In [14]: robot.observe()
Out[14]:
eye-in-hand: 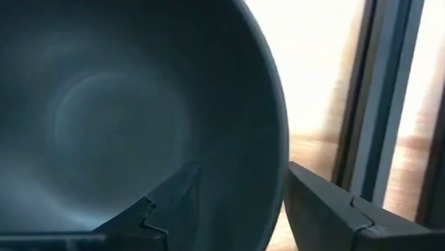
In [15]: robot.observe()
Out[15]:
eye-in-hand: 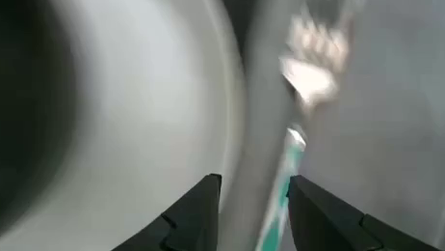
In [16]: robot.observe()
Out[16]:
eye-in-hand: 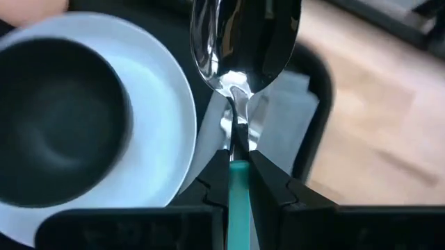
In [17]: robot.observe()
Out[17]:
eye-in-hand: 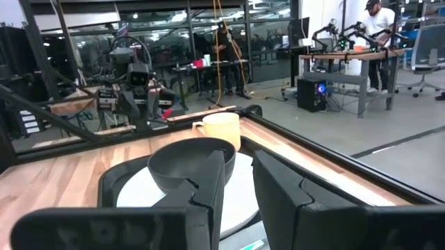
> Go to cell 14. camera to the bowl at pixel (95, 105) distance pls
Around 152 mm.
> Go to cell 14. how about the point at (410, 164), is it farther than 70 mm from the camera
Yes.
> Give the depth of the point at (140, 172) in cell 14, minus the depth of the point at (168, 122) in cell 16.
-126 mm.
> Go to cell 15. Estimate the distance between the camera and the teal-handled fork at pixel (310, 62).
Around 167 mm.
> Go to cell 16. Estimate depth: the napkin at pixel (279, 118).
Around 277 mm.
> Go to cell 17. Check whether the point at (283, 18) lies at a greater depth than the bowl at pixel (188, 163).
Yes.
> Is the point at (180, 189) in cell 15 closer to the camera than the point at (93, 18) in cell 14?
No.
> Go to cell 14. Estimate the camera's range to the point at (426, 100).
Around 154 mm.
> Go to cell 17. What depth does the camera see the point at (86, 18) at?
Around 4316 mm.
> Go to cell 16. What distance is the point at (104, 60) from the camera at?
Around 214 mm.
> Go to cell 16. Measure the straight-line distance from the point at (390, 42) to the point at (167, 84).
Around 304 mm.
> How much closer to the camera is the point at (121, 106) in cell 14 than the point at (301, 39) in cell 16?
152 mm.
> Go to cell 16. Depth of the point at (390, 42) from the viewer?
Around 305 mm.
